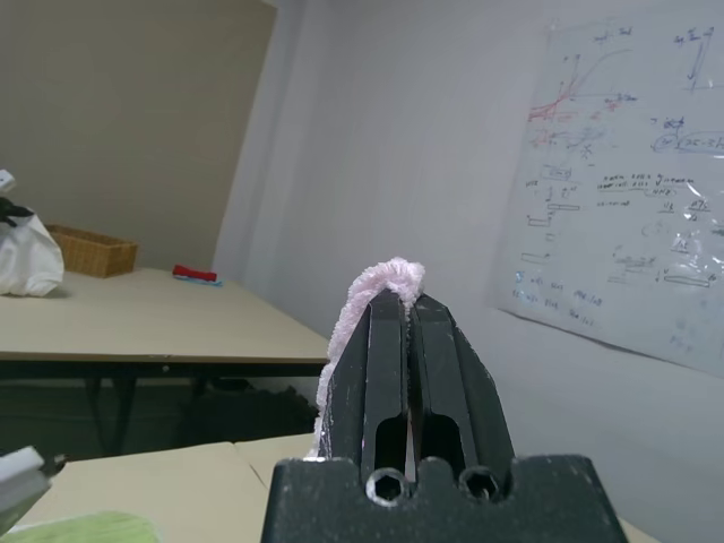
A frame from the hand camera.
Q1. how far is it the point at column 299, row 242 to the point at column 165, row 343
Answer in m. Round it.
A1. 1.3

Q2. Order the point at column 194, row 260 and the point at column 698, row 342 by distance to the camera: which is closest?
A2. point at column 698, row 342

Q3. Could you tell me how far apart the point at column 524, row 49 and the point at column 476, row 327 really are, in m? Round it.
A3. 1.0

Q4. What distance separates the point at column 476, row 327 from the camera, in m? Round it.
A4. 1.5

